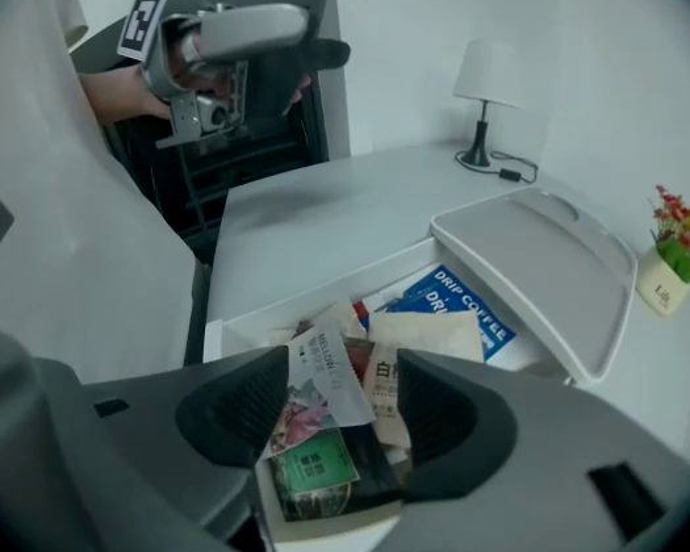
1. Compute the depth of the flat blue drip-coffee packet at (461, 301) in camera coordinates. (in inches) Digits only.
6.6
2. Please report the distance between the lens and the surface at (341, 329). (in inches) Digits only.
6.8
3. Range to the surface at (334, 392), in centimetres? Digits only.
13.0
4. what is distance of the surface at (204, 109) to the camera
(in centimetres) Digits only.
10.5
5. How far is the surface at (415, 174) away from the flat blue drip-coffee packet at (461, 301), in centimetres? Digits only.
42.0
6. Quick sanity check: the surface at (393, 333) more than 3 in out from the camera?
yes
